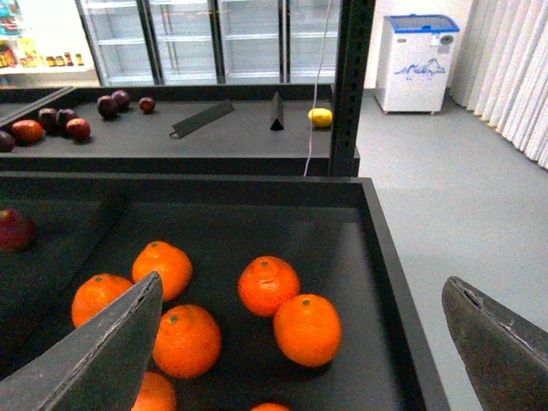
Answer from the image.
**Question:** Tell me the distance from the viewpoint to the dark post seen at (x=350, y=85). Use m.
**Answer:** The dark post seen at (x=350, y=85) sits 0.709 metres from the camera.

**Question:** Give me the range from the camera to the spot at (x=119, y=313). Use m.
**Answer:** From the viewpoint of this photo, the spot at (x=119, y=313) is 0.078 metres away.

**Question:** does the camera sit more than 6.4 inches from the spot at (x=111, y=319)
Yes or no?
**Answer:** No

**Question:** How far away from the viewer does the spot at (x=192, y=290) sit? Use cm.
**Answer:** The distance between the lens and the spot at (x=192, y=290) is 61.0 centimetres.

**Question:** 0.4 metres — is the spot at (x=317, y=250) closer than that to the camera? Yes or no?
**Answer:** No

